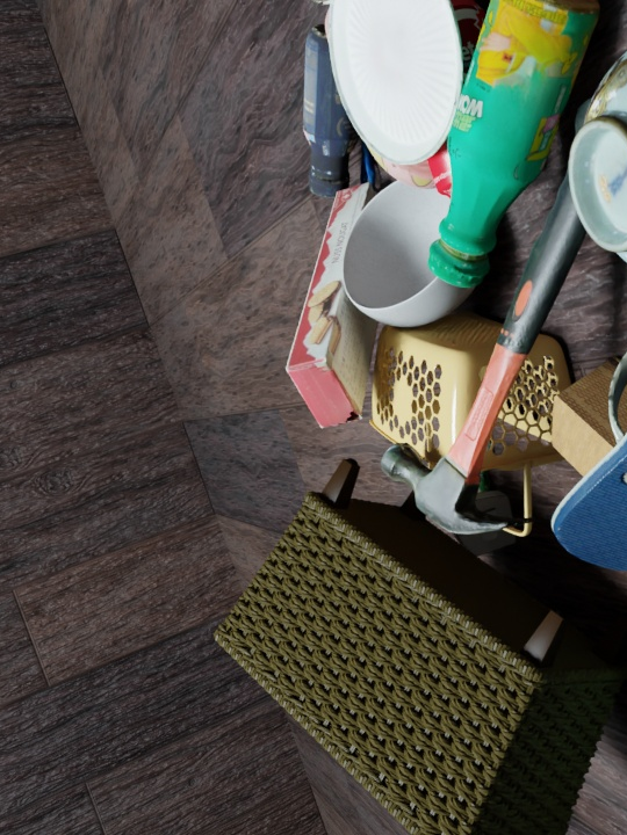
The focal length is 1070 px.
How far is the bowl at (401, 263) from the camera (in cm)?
90.6
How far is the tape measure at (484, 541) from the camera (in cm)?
104.7
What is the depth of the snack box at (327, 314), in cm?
97.1
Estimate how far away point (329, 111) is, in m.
0.996
